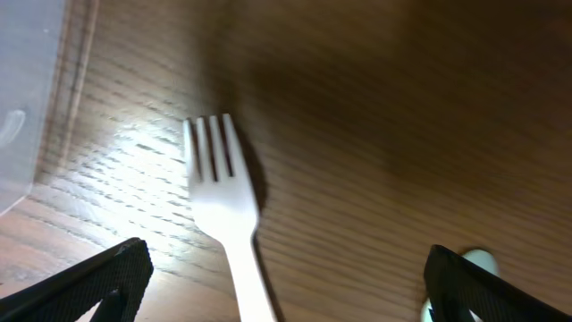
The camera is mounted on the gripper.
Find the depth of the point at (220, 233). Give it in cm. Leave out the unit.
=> 12.4
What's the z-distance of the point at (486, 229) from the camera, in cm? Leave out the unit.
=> 14.3
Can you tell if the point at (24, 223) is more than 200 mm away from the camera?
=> No
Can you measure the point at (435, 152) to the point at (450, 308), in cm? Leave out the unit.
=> 6.6
